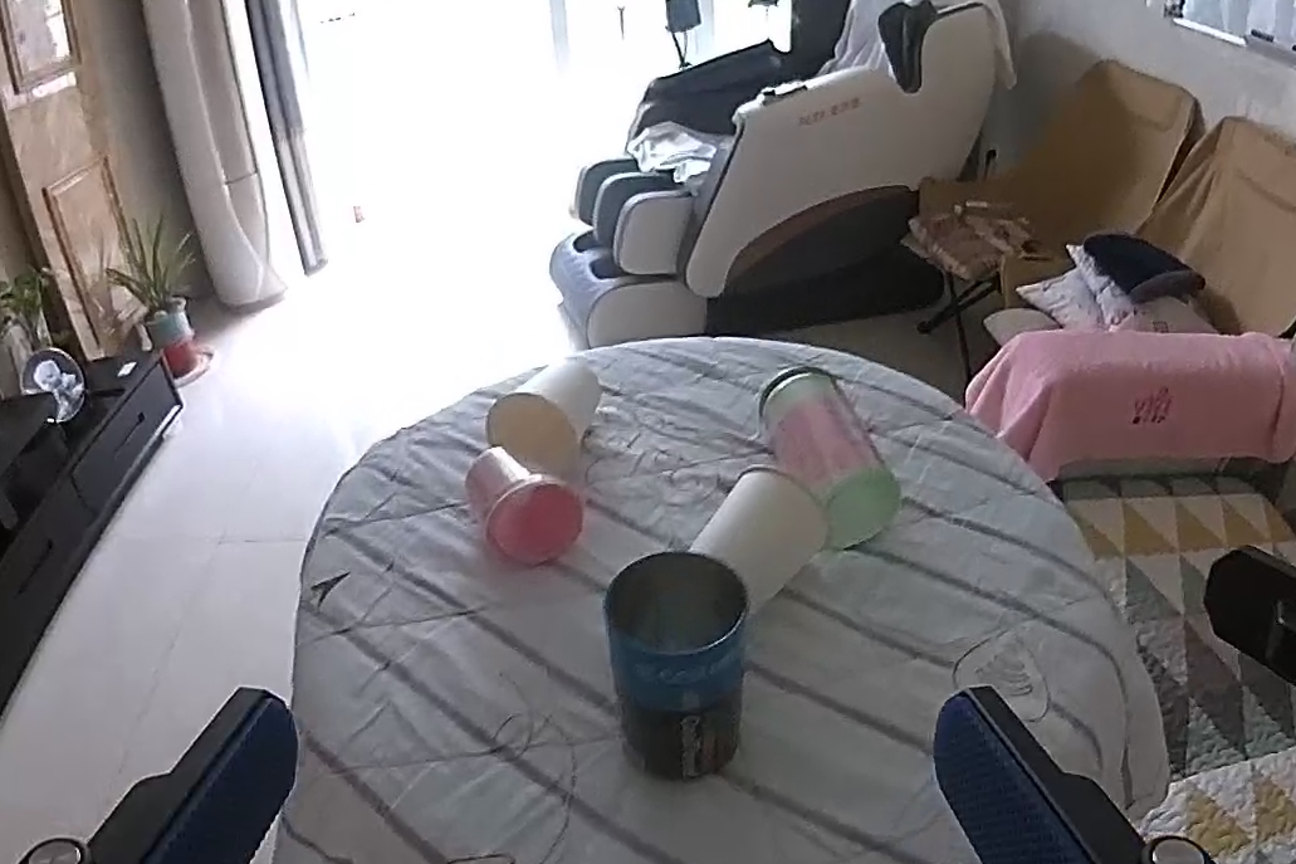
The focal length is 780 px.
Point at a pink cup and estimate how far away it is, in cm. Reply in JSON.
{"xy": [526, 508], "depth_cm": 49.4}
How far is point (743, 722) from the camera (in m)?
0.408
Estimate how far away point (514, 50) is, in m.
2.747
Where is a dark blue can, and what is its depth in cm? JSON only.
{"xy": [676, 665], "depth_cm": 32.6}
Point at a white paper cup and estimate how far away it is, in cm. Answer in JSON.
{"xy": [758, 527], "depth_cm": 45.1}
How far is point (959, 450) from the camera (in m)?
0.576
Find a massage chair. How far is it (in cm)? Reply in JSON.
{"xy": [802, 172], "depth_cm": 183.1}
